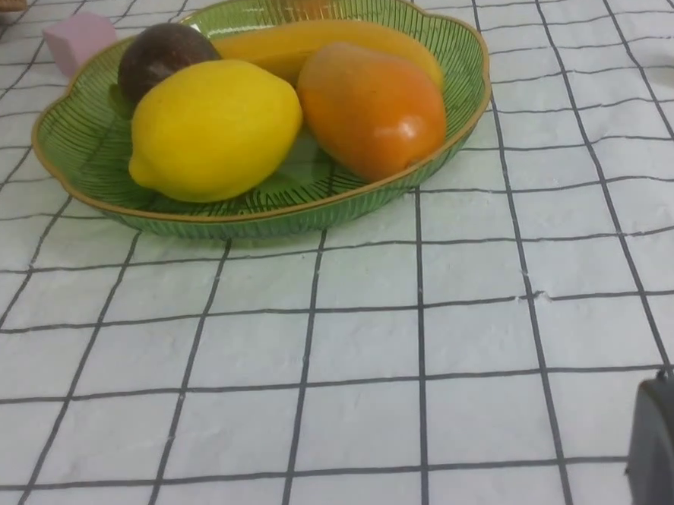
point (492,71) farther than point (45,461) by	185 millimeters
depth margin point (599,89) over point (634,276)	124 millimeters
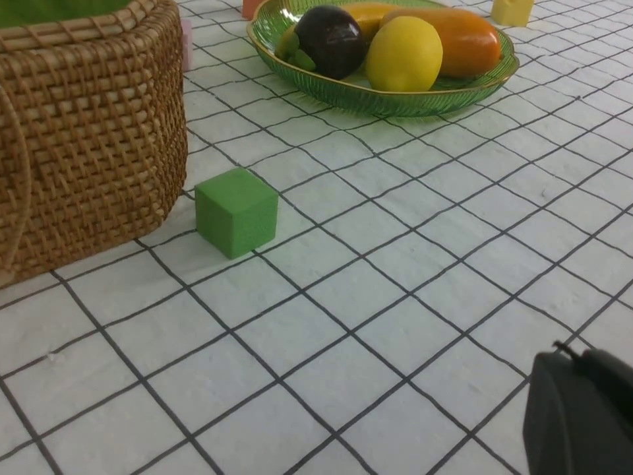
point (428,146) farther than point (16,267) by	178 millimeters
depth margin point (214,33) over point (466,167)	174 millimeters
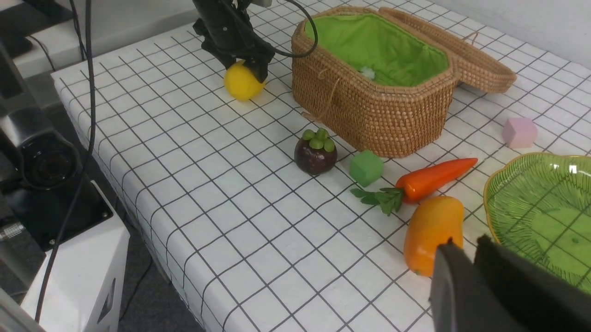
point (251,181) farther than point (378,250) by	83 millimeters
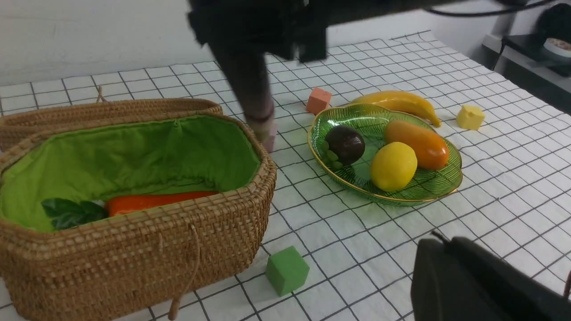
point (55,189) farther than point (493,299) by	368 millimeters
